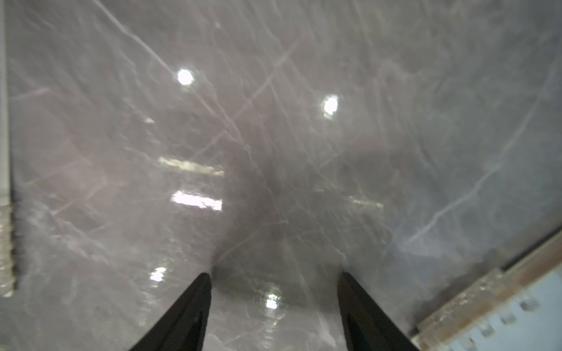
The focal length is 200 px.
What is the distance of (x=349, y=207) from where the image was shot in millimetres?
91

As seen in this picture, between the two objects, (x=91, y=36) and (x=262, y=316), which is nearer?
(x=91, y=36)

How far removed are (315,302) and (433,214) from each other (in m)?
0.069

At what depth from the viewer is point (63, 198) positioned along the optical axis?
0.309ft

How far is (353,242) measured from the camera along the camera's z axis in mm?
94

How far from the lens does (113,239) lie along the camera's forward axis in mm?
98

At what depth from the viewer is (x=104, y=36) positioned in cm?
8.0

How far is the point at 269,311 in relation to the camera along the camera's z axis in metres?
0.103

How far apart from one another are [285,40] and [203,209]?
0.252 ft

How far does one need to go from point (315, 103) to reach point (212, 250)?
8.0 centimetres

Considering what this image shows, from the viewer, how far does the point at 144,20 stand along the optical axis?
7.8 centimetres

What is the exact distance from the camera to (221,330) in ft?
0.348

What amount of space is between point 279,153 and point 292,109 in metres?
0.018

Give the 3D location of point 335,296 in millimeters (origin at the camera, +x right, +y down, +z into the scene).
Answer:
(30, 59, 100)

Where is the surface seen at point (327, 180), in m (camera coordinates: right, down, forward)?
(0.024, 0.003, 0.089)

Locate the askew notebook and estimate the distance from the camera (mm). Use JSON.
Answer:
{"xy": [501, 316], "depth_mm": 87}
